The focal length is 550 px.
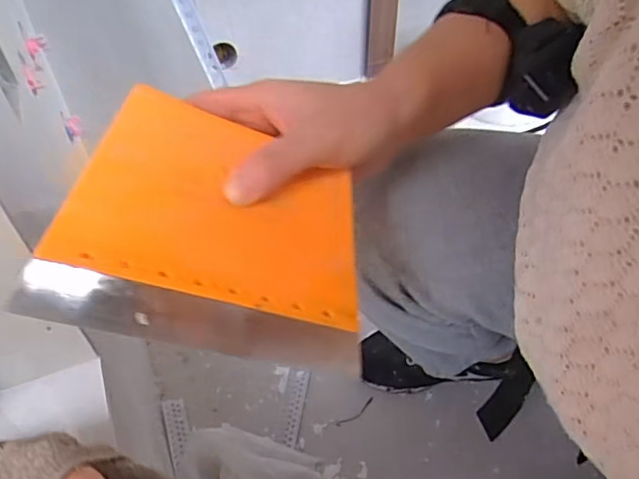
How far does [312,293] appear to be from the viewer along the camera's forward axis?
0.29 m

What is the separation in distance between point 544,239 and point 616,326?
60 millimetres

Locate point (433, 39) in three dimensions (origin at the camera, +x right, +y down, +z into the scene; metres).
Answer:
(0.071, -0.125, 0.348)

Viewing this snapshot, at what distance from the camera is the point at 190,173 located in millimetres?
275

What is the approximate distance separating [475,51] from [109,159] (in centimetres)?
22.4

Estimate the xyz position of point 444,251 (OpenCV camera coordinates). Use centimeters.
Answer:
(9.0, 0.8, 39.9)

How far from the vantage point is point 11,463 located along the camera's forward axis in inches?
12.40

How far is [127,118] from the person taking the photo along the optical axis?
0.27 meters

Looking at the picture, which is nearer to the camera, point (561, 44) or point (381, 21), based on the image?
point (561, 44)

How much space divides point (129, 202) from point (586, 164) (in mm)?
224

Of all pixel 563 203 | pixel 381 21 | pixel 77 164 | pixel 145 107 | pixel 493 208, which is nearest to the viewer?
pixel 145 107

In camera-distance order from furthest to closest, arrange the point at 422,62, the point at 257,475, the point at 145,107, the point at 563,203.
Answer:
the point at 257,475, the point at 422,62, the point at 563,203, the point at 145,107

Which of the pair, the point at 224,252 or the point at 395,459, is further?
the point at 395,459

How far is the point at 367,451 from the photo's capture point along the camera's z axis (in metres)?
0.69

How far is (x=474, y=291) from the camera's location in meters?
0.41

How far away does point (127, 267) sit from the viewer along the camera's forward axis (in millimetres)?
254

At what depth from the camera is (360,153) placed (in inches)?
11.79

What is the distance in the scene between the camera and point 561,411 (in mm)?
346

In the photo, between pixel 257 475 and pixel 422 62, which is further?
pixel 257 475

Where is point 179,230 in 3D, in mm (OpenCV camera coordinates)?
(-69, -4, 267)

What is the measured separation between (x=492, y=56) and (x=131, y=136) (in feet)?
0.73

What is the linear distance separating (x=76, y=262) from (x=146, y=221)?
37 millimetres

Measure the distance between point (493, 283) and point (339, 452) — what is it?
14.64 inches
